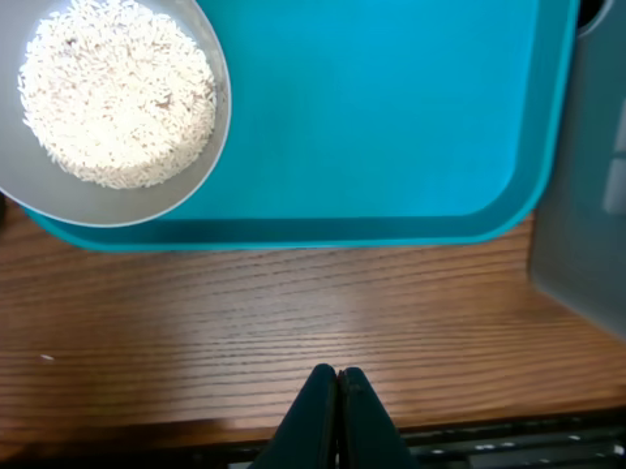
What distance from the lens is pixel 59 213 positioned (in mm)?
200

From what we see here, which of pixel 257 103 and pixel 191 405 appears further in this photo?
pixel 191 405

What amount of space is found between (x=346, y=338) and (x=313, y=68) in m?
0.170

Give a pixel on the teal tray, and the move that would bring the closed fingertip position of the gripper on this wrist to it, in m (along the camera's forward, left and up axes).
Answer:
(377, 117), offset (0.147, -0.032, 0.101)

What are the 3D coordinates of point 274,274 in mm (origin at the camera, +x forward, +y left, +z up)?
(267, 24, -25)

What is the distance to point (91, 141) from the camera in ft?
0.713

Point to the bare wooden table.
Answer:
[155, 339]

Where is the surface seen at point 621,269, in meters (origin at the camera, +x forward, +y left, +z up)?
(0.207, -0.159, -0.018)

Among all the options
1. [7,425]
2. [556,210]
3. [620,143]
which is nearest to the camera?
[620,143]

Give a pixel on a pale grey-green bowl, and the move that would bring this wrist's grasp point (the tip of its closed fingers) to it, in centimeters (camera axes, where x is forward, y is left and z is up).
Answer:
(90, 209), offset (11.5, 11.2, 4.6)

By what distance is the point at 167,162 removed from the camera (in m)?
0.226

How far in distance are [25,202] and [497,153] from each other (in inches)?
9.87

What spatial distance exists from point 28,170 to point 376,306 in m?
0.206

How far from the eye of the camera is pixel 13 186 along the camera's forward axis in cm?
19.7

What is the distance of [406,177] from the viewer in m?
0.254

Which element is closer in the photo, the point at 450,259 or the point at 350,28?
the point at 350,28

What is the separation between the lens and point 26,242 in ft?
0.820

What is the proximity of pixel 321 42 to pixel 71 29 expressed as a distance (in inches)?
4.84

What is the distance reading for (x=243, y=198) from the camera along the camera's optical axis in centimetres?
24.9

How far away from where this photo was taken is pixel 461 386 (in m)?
0.303
